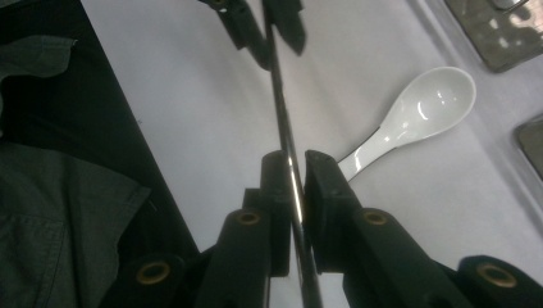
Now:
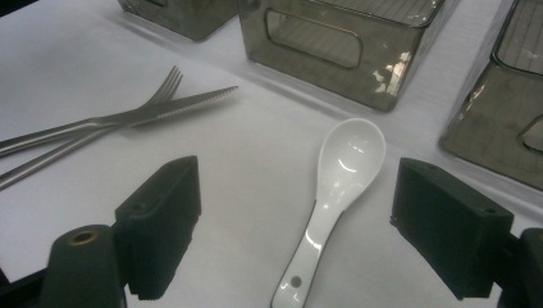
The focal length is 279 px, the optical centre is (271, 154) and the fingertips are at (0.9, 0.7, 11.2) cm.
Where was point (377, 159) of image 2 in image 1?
[453, 118]
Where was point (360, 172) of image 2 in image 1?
[430, 122]
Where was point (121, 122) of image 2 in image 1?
out of view
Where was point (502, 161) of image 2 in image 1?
out of view
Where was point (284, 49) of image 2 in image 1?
out of view
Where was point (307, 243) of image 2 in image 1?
[353, 158]
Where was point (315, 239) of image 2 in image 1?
[360, 159]
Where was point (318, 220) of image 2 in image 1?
[371, 145]
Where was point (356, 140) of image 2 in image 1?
[447, 93]
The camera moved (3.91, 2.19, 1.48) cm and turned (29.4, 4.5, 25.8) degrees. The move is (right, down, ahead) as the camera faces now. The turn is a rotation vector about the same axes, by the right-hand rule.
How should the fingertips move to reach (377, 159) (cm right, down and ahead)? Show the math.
Match in image 1: (453, 118)
Lens distortion: small
Without the rotation = (453, 118) rotated by (-29.4, -4.5, -25.8) degrees = (422, 189)
Disparity in x = 422 - 377 = 45 px
Pixels from centre = 422 - 271 = 151 px
Depth = (focal length * move right - pixels from centre * move ahead) / disparity = (279 * 3.91 - 151 * 1.48) / 45 = (1090.89 - 223.48) / 45 = 867.41 / 45 = 19.3 cm
Right of the camera = (x - centre x) * depth / focal length = (377 - 271) * 19.3 / 279 = 7.3 cm
Down from the camera = (y - centre y) * depth / focal length = (159 - 154) * 19.3 / 279 = 0.3 cm
From the fingertips = (right, down, depth) - fingertips = (7.3, 0.3, 19.3) - (0.9, 0.7, 11.2) = (6.4, -0.4, 8.1) cm
Between the fingers? no
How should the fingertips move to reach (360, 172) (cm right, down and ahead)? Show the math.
Match in image 1: (430, 122)
Lens distortion: small
Without the rotation = (430, 122) rotated by (-29.4, -4.5, -25.8) degrees = (407, 202)
Disparity in x = 407 - 360 = 47 px
Pixels from centre = 407 - 271 = 136 px
Depth = (focal length * move right - pixels from centre * move ahead) / disparity = (279 * 3.91 - 136 * 1.48) / 47 = (1090.89 - 201.28) / 47 = 889.61 / 47 = 18.9 cm
Right of the camera = (x - centre x) * depth / focal length = (360 - 271) * 18.9 / 279 = 6.0 cm
Down from the camera = (y - centre y) * depth / focal length = (172 - 154) * 18.9 / 279 = 1.2 cm
From the fingertips = (right, down, depth) - fingertips = (6.0, 1.2, 18.9) - (0.9, 0.7, 11.2) = (5.1, 0.5, 7.7) cm
Between the fingers? no
